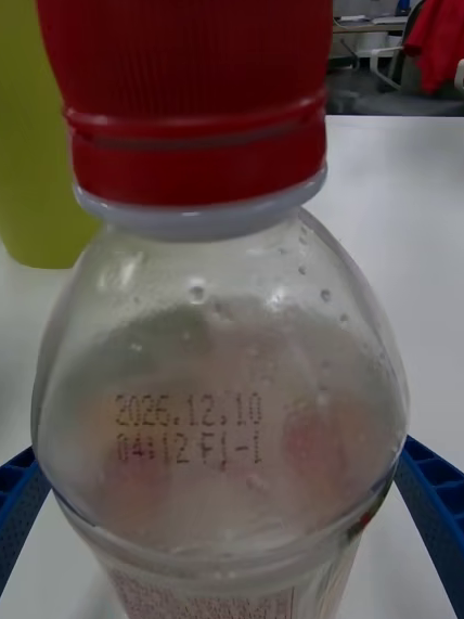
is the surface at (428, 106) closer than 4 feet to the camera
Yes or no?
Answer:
no
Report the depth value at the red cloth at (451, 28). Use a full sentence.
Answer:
The distance from the camera to the red cloth at (451, 28) comes out to 7.7 feet.
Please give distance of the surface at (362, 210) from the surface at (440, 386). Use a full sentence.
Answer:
The Euclidean distance from the surface at (362, 210) to the surface at (440, 386) measures 0.8 feet.
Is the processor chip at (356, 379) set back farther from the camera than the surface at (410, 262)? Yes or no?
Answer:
There isn't a processor chip in this view.
